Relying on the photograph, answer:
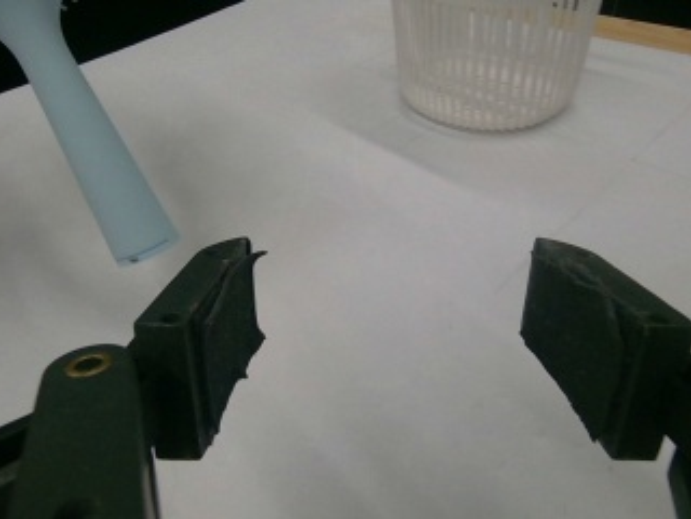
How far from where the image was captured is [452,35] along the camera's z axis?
10.56 inches

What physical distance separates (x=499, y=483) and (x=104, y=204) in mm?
189

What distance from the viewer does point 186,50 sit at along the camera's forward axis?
19.22 inches

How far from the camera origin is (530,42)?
262 millimetres

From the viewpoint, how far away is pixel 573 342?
87 millimetres

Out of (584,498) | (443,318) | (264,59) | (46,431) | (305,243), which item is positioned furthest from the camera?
(264,59)

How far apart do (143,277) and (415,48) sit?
0.217 metres

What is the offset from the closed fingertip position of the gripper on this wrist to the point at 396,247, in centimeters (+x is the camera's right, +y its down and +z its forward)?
(1.6, -1.3, 13.4)

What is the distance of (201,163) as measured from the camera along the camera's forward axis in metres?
0.331

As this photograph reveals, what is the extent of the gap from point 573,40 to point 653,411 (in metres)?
0.260

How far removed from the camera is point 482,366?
0.192 m

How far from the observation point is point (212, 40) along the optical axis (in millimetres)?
500

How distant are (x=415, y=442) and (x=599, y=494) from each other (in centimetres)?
6.3

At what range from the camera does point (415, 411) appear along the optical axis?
0.600 ft

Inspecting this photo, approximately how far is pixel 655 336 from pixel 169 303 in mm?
75

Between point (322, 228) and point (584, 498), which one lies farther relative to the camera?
point (322, 228)

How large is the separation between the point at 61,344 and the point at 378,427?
162 mm

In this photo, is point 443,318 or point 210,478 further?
point 443,318

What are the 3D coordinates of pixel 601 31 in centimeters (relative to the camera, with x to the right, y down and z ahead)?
(23.2, -20.7, 41.8)

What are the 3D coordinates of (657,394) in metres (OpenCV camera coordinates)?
(0.049, 0.021, 0.072)

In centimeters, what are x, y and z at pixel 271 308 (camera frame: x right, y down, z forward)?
(-3.6, 2.4, 23.0)

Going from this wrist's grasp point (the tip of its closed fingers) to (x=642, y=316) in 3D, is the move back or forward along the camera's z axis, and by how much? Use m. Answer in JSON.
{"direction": "back", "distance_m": 0.042}

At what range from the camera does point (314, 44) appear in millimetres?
455

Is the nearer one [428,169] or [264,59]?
[428,169]

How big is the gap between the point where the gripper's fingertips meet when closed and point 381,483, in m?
0.091

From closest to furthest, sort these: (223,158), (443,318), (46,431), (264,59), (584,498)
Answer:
(46,431), (584,498), (443,318), (223,158), (264,59)

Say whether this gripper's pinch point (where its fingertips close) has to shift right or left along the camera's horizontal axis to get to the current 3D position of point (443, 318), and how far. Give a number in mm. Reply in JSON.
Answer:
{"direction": "right", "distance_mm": 34}
